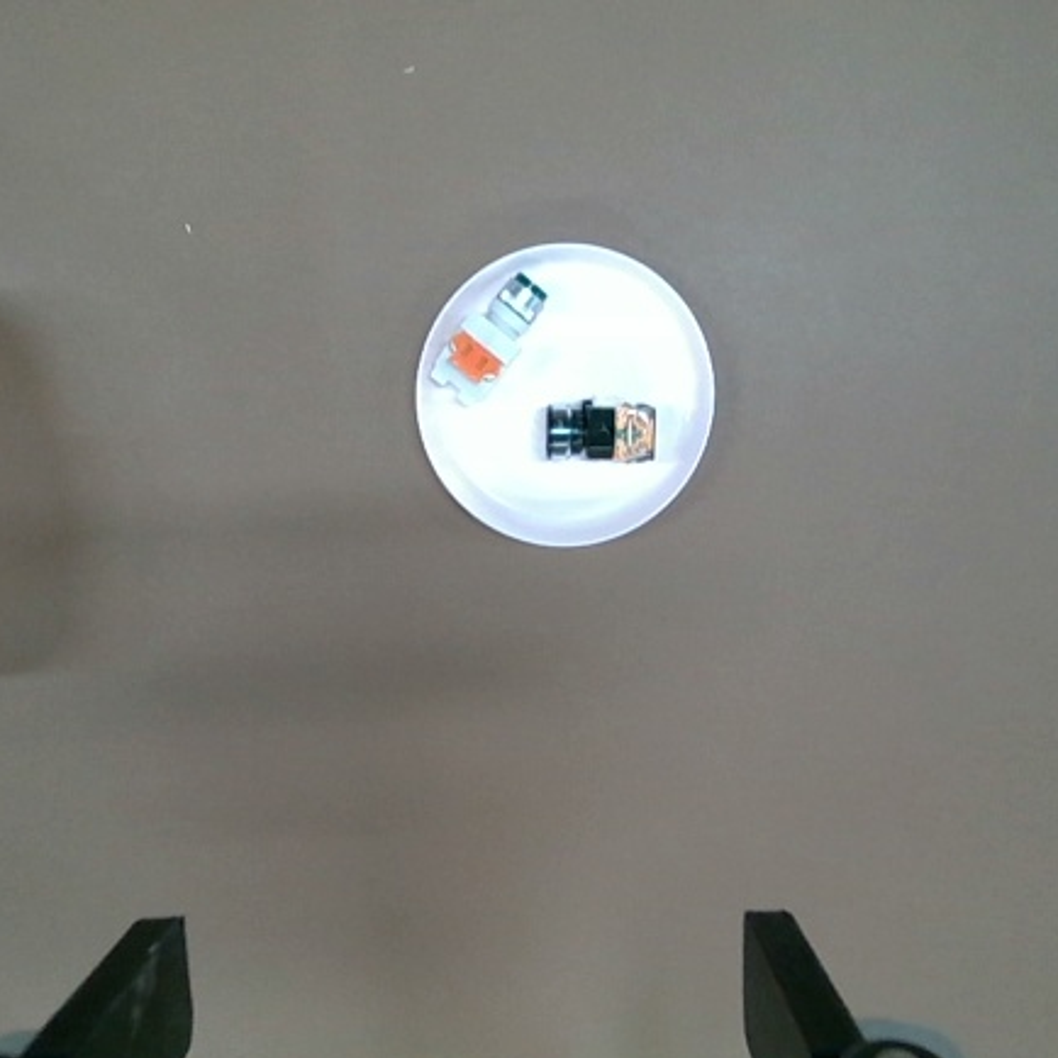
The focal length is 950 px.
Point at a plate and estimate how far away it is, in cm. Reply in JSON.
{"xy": [559, 505], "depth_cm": 61.0}
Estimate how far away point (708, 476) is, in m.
0.605
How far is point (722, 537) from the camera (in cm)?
61.2
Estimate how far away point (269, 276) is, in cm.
59.2
